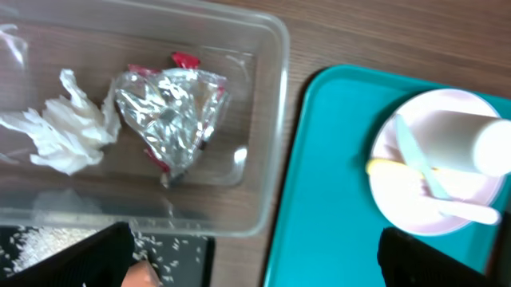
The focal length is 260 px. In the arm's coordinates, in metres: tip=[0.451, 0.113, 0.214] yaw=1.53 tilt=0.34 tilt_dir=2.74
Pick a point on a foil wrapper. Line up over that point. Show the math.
Foil wrapper: at (171, 100)
Going straight down, the gripper lands at: (232, 146)
Gap right in the image ~ -0.058 m
Gap up in the image ~ 0.052 m
Image right, in the arm's axes = (cos(yaw), sin(yaw)) = (cos(1.53), sin(1.53)) = (0.041, 0.999)
Image up, in the arm's axes = (-sin(yaw), cos(yaw)) = (-0.999, 0.041)
Move = gap right * image right + gap up * image up = -0.058 * (0.041, 0.999) + 0.052 * (-0.999, 0.041) = (-0.054, -0.056) m
Target = tip + move = (0.451, 0.113) + (-0.054, -0.056) = (0.397, 0.057) m
Length of the move = sqrt((-0.054)**2 + (-0.056)**2) = 0.078 m
Lined up to begin with (within 0.02 m)? 0.078 >= 0.02, so no
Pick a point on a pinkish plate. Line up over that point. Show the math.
Pinkish plate: at (413, 215)
Going straight down, the gripper lands at: (232, 146)
Gap right in the image ~ 0.239 m
Gap up in the image ~ -0.093 m
Image right, in the arm's axes = (cos(yaw), sin(yaw)) = (cos(1.53), sin(1.53)) = (0.041, 0.999)
Image up, in the arm's axes = (-sin(yaw), cos(yaw)) = (-0.999, 0.041)
Move = gap right * image right + gap up * image up = 0.239 * (0.041, 0.999) + (-0.093) * (-0.999, 0.041) = (0.103, 0.235) m
Target = tip + move = (0.451, 0.113) + (0.103, 0.235) = (0.554, 0.348) m
Length of the move = sqrt(0.103**2 + 0.235**2) = 0.257 m
Lined up to begin with (within 0.02 m)? 0.257 >= 0.02, so no
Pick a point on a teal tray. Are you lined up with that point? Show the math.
Teal tray: at (332, 222)
Going straight down, the gripper lands at: (232, 146)
Gap right in the image ~ 0.129 m
Gap up in the image ~ -0.102 m
Image right, in the arm's axes = (cos(yaw), sin(yaw)) = (cos(1.53), sin(1.53)) = (0.041, 0.999)
Image up, in the arm's axes = (-sin(yaw), cos(yaw)) = (-0.999, 0.041)
Move = gap right * image right + gap up * image up = 0.129 * (0.041, 0.999) + (-0.102) * (-0.999, 0.041) = (0.107, 0.125) m
Target = tip + move = (0.451, 0.113) + (0.107, 0.125) = (0.558, 0.238) m
Length of the move = sqrt(0.107**2 + 0.125**2) = 0.165 m
Lined up (within 0.02 m)? 0.165 >= 0.02, so no
